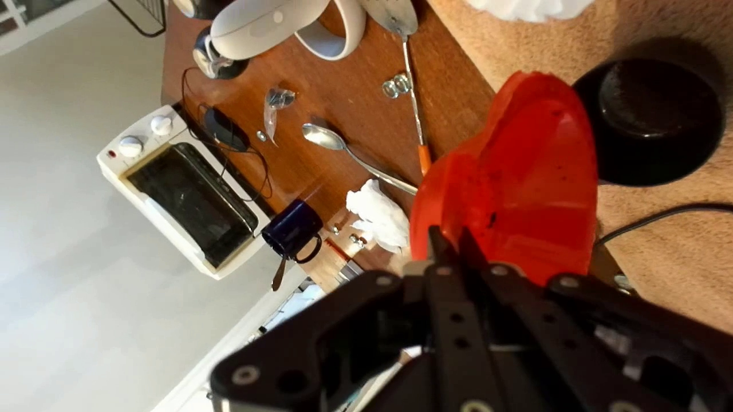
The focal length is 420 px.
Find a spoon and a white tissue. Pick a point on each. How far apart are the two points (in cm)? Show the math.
Spoon: pixel (319, 135), depth ≈ 57.1 cm
White tissue: pixel (385, 222), depth ≈ 60.7 cm
Offset across the image ≈ 15.1 cm
Depth offset = 60.7 − 57.1 = 3.6 cm
Straight-line distance = √(offset across the image² + depth offset²) = √(15.1² + 3.6²) = 15.5 cm
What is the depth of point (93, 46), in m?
1.75
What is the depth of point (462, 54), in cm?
34.0
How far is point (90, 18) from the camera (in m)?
1.76
